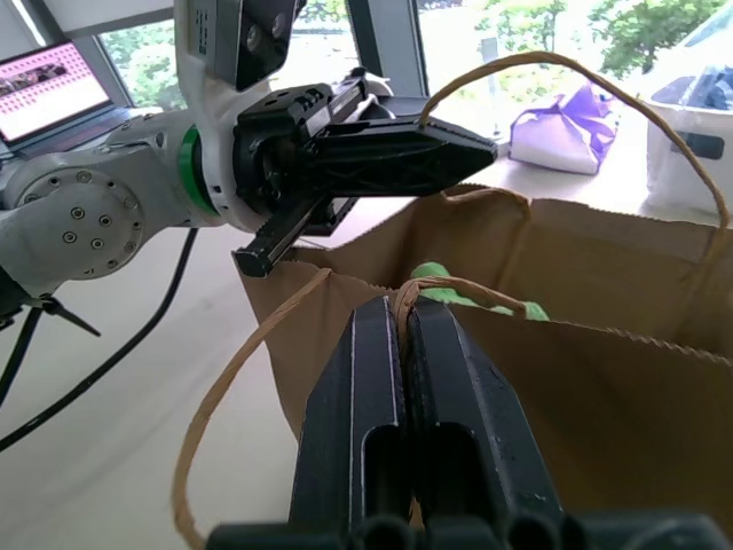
**Guess how far the point at 126,251 is from the lens. Measure in inches.**
Its depth is about 8.6 inches.

**whats closer to the camera the point at 691,59 or the purple pouch at pixel 567,127**
Pretty sure it's the point at 691,59.

**Looking at this photo, what's the depth of the point at 298,103? Measure in inches.**
The point at 298,103 sits about 7.1 inches away.

**Judge whether the point at 138,439 lies more than 20 inches away from the camera. (Y/N)**
N.

